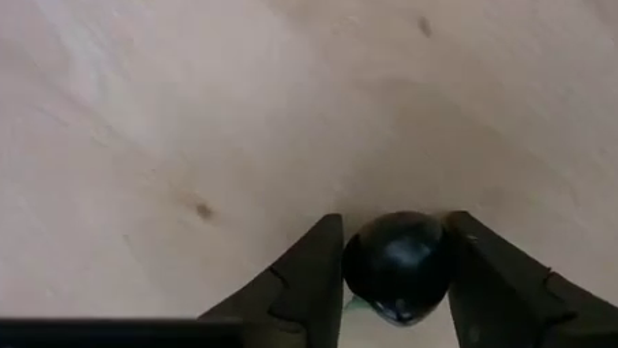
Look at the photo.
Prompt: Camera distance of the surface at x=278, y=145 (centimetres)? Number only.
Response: 10.5

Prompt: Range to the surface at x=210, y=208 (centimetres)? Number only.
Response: 11.1

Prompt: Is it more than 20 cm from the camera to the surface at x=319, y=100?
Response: No.

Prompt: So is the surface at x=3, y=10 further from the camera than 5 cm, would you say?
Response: Yes.

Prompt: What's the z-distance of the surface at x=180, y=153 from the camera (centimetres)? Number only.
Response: 10.9

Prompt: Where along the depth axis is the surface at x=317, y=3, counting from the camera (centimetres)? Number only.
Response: 9.6

